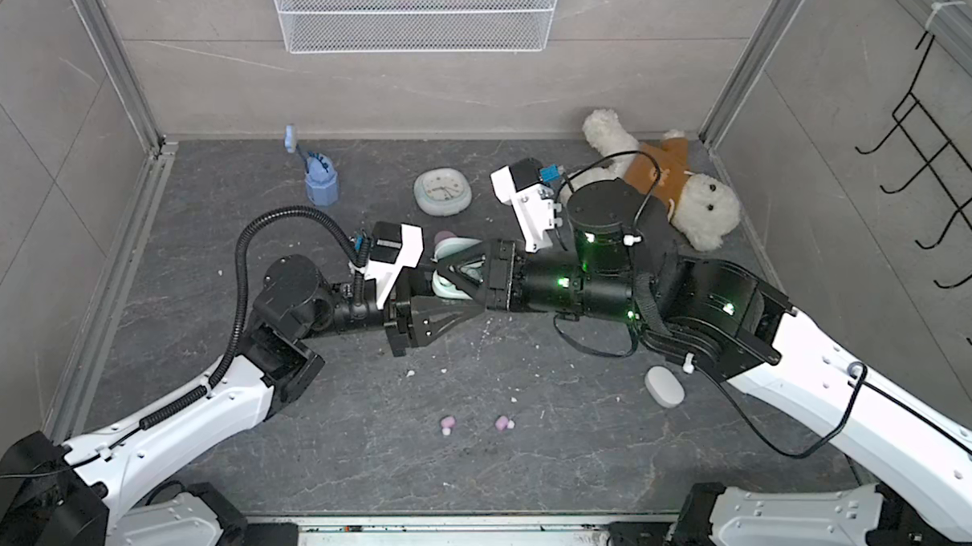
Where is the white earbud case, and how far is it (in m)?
(660, 388), 0.864 m
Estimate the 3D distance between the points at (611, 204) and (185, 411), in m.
0.40
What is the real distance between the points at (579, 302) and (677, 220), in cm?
63.6
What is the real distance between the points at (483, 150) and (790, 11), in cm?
58.9
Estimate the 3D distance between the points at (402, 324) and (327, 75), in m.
0.69
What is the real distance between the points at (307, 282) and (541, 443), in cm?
49.0
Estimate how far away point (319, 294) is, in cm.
56.7
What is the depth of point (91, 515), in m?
0.41
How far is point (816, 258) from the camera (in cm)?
98.7
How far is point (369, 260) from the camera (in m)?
0.56
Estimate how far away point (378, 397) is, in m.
0.88
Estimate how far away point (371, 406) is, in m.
0.88
